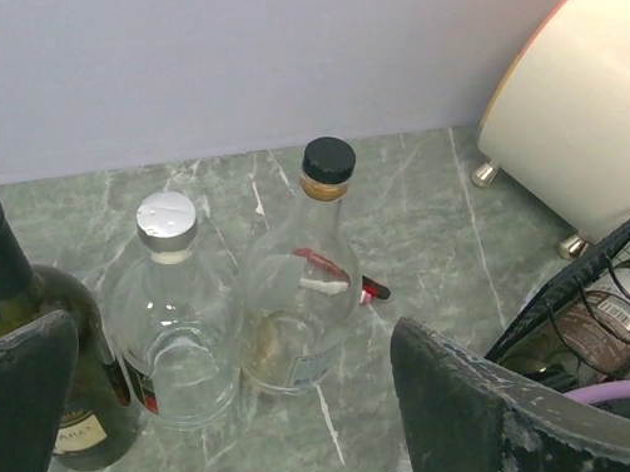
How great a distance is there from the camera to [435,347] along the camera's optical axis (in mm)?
120

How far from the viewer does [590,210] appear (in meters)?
0.543

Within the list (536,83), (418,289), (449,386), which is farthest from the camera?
(418,289)

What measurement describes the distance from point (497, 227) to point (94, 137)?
18.02 inches

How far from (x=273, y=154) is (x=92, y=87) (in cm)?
22.1

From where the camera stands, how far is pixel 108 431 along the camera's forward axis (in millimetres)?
358

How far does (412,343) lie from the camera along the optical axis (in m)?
0.132

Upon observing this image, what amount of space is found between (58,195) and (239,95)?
0.228 metres

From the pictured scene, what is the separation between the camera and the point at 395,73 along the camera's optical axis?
0.636 meters

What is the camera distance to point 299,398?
0.474m

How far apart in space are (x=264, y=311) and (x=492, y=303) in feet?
0.931

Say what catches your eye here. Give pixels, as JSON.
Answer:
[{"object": "silver-capped clear bottle", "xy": [169, 302]}]

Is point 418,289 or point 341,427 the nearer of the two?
point 341,427

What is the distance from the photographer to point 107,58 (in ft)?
1.670

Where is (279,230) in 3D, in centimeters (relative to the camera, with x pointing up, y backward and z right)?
(0.3, -36.0, -2.4)

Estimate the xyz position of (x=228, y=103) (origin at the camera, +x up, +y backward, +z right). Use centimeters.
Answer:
(14.5, -59.3, -9.6)

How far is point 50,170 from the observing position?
1.904ft

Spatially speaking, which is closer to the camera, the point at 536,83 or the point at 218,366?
the point at 218,366
